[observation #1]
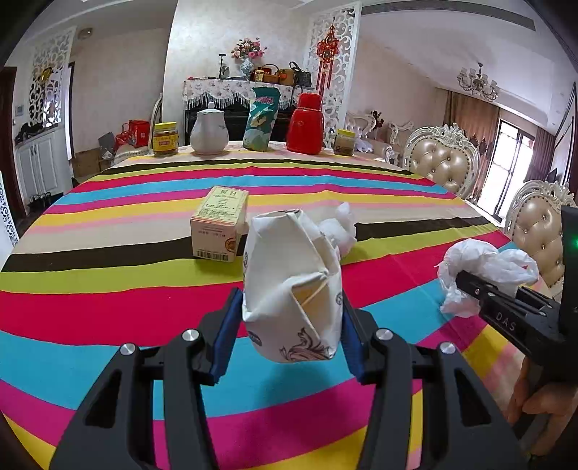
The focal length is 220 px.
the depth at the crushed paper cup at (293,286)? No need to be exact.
9 cm
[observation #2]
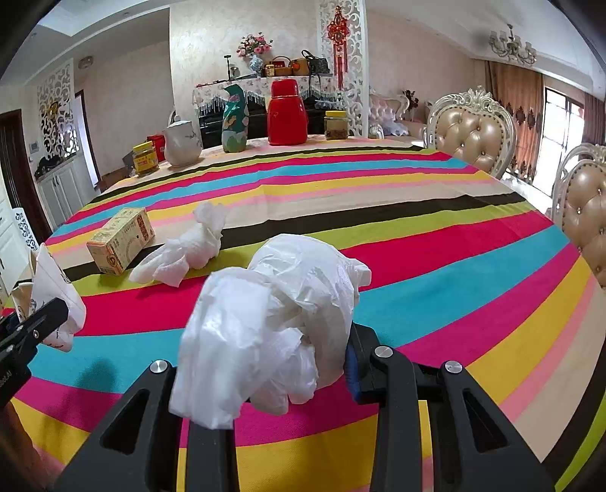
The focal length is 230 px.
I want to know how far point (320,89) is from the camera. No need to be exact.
217 cm
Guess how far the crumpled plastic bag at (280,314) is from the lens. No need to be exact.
8 cm
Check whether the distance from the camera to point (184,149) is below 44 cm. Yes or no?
no
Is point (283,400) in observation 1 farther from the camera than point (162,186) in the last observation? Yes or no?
no
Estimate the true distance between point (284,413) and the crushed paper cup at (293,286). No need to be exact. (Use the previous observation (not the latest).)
11 cm
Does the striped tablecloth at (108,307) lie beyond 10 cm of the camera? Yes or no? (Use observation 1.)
yes
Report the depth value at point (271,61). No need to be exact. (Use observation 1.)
212 cm
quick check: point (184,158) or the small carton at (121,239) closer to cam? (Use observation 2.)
the small carton at (121,239)
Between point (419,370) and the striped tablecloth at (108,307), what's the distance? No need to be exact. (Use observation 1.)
25 cm
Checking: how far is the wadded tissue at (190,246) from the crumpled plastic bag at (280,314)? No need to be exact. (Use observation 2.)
19 cm
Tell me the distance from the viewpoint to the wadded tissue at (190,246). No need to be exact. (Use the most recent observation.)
22 cm
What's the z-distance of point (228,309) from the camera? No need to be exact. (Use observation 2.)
7 cm
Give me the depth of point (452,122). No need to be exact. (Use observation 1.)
372 cm
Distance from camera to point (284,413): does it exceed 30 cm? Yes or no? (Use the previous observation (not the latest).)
no
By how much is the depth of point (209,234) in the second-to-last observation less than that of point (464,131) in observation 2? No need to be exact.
62 cm
